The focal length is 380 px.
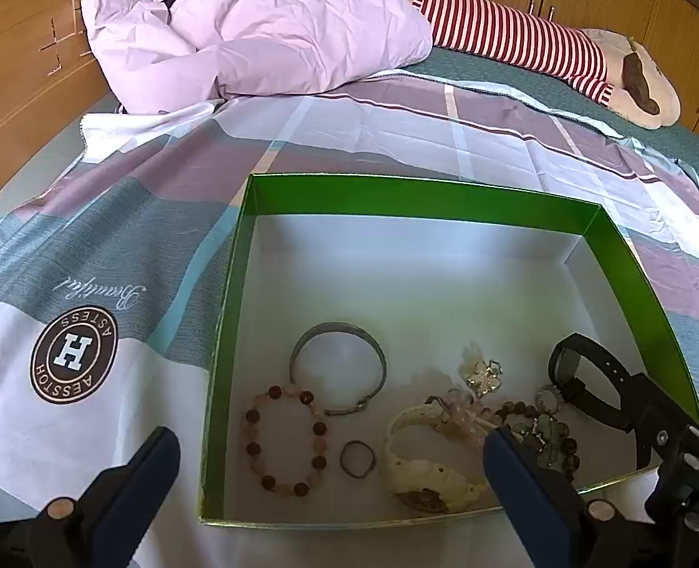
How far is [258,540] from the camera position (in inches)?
6.38

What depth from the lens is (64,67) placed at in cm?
35.1

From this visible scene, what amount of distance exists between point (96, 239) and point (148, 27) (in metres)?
0.32

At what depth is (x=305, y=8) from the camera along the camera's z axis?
0.45 metres

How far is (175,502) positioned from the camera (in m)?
0.17

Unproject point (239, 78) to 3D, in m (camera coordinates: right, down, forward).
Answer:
(-0.128, -0.251, 0.403)

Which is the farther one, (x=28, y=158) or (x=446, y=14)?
(x=446, y=14)

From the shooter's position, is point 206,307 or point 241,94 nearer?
point 206,307

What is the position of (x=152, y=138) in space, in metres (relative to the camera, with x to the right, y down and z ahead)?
(-0.208, -0.163, 0.354)

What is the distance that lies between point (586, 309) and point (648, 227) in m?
0.23

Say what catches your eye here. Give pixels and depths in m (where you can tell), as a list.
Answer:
- beaded bracelet (285,443)
- green shallow cardboard box (230,299): 0.181 m

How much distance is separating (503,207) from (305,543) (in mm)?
255

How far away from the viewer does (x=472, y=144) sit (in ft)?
1.45

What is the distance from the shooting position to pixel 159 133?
14.11 inches

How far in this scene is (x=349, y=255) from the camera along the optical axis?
290mm

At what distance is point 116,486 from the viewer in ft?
0.21

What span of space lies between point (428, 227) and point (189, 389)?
0.652ft

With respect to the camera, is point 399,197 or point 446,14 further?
point 446,14
